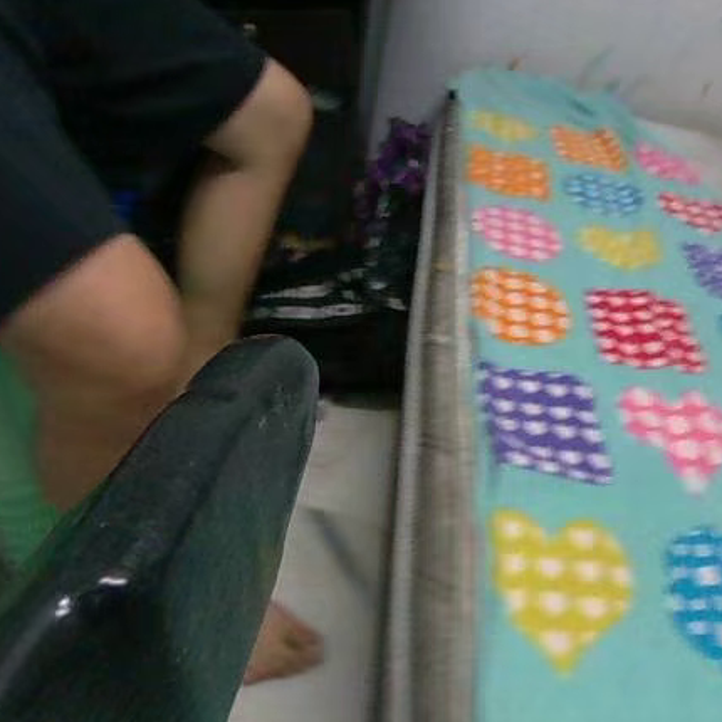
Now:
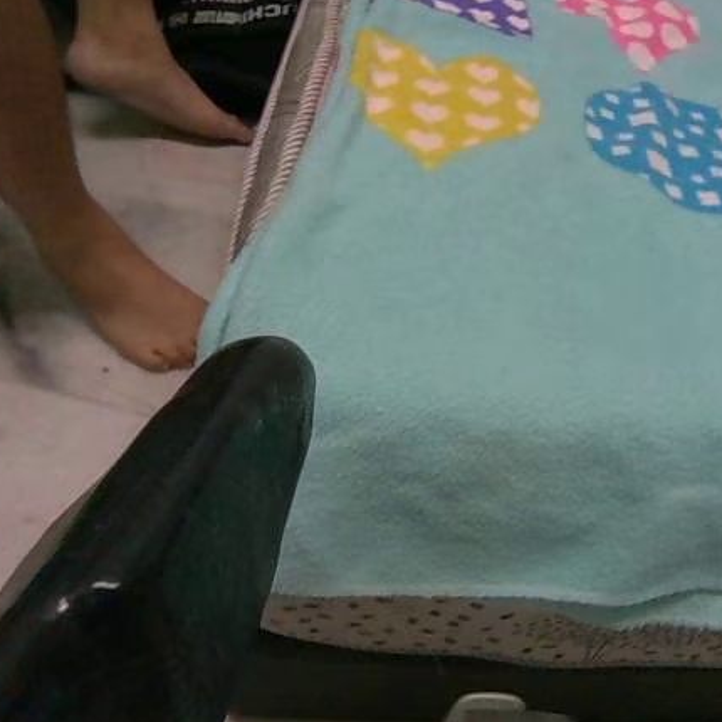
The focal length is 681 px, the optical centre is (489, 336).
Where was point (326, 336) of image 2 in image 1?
out of view
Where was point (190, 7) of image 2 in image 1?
[272, 302]
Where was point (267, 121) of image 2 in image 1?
[412, 578]
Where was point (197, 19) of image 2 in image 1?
[278, 314]
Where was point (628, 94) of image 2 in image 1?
[692, 540]
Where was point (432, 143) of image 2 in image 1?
[561, 645]
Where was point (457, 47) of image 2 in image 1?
[559, 509]
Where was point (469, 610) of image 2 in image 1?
out of view
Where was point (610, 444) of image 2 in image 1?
out of view
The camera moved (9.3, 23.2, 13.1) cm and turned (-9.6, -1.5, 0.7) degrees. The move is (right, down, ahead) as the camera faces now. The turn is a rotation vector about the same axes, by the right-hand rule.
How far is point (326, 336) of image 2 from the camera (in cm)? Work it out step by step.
Match in image 1: out of view, so can't triangulate
Depth ≈ 25.4 cm
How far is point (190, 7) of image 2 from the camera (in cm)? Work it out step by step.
Match in image 1: (272, 302)
Lens distortion: small
Without the rotation = (272, 302) rotated by (9.6, 1.5, -0.7) degrees = (286, 189)
Parallax in y = 189 − 7 = 182 px
Pixels from centre = 189 − 336 = -147 px
Depth = (focal length × move down − pixels from centre × move ahead) ÷ parallax = (681 × 23.2 − (-147) × 13.1) ÷ 182 = (15799.2 − (-1925.7)) ÷ 182 = 17724.9 ÷ 182 = 97.4 cm
